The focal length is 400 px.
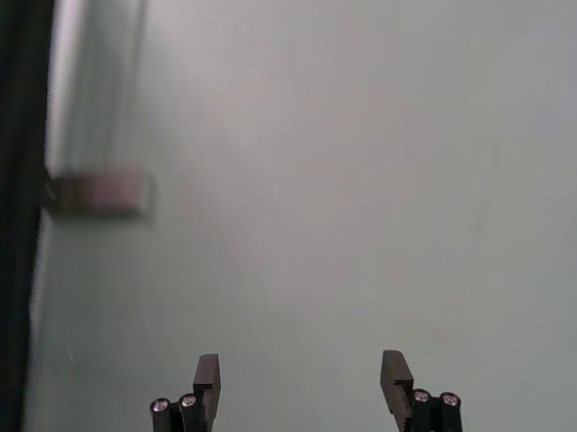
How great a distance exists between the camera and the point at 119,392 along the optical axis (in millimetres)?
743

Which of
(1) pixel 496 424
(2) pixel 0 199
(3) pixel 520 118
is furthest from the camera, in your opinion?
(2) pixel 0 199

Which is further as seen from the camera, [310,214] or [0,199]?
[0,199]

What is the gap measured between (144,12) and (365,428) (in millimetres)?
926

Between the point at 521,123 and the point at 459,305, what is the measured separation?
0.29 metres

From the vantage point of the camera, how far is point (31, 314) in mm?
808

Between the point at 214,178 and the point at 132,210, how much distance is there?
0.17 meters

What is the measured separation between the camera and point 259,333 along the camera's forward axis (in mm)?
680

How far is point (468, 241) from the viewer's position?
23.87 inches

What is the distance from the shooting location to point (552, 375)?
545 millimetres

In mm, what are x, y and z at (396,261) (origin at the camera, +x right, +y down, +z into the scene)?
(167, 72, 632)

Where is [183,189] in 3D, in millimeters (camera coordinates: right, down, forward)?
(-203, -52, 773)

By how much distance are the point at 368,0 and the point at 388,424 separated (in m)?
0.70

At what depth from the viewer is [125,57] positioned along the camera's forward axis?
2.860 ft

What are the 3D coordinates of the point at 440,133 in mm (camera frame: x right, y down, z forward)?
(240, -131, 646)

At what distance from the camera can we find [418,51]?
679 millimetres

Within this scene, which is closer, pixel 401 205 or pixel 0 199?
pixel 401 205

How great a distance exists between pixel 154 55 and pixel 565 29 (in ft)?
2.43

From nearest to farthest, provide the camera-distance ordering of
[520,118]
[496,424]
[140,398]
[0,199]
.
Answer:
[496,424] < [520,118] < [140,398] < [0,199]

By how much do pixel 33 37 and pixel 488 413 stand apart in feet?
3.62

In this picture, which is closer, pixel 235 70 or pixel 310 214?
pixel 310 214

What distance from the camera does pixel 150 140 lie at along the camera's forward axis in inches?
32.14

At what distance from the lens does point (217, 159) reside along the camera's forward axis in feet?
2.50
